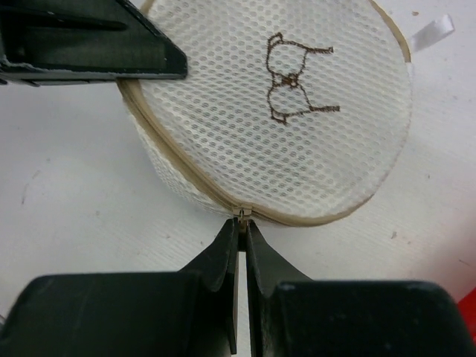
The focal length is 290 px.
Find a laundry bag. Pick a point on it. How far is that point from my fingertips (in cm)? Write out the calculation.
Where the fingertips would meet: pixel (241, 218), depth: about 14.9 cm
Laundry bag: pixel (283, 126), depth: about 15.5 cm
Forward = object depth - fingertip depth = 15.5 - 14.9 = 0.6 cm
Right of the fingertips: about 2.2 cm
Down from the fingertips: about -4.8 cm
Distance = sqrt(forward^2 + right^2 + down^2) = sqrt(0.6^2 + 2.2^2 + (-4.8)^2) = 5.3 cm
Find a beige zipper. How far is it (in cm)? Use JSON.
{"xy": [131, 91], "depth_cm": 14.8}
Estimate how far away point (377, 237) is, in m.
0.274
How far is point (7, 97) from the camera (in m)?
0.360
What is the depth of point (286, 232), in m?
0.287
